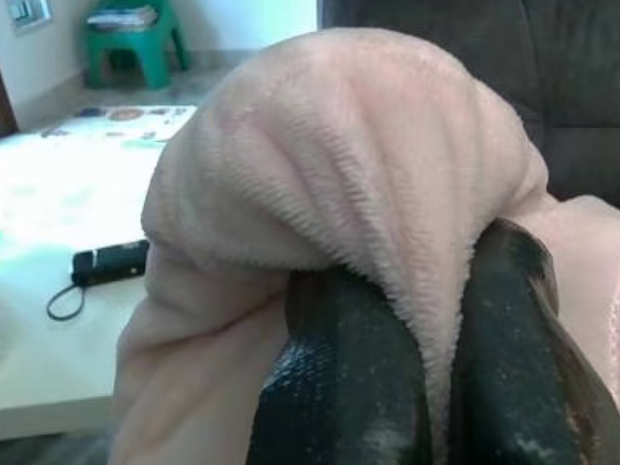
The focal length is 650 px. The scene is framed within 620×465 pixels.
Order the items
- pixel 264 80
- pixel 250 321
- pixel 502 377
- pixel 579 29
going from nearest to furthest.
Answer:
pixel 502 377
pixel 264 80
pixel 250 321
pixel 579 29

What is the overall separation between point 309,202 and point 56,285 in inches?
39.10

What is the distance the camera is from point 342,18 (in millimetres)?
891

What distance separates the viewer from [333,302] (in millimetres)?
68

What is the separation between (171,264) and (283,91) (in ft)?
0.153

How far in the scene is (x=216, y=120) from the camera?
0.088 metres

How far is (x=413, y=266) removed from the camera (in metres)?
0.066

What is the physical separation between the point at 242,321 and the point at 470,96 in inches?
2.24

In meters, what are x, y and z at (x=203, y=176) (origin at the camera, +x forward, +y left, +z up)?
(0.086, 0.014, 0.007)

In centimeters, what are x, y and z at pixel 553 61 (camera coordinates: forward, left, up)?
(83.6, -32.7, 23.0)

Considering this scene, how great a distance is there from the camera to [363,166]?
0.070 meters

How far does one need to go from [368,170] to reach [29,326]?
0.940 m

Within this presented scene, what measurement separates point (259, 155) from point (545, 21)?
0.869m

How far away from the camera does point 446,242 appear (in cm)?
6.8

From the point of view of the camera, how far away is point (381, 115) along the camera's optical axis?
0.246 ft

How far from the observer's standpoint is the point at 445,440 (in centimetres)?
6.3

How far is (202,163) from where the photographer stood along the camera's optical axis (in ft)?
0.285

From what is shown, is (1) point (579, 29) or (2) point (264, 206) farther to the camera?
(1) point (579, 29)

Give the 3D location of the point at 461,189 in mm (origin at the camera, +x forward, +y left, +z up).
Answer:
(76, -18, 5)

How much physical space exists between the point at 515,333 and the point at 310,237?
2.5 cm

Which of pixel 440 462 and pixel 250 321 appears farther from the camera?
pixel 250 321

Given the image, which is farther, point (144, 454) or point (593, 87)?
point (593, 87)

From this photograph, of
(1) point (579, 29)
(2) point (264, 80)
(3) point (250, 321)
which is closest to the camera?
(2) point (264, 80)
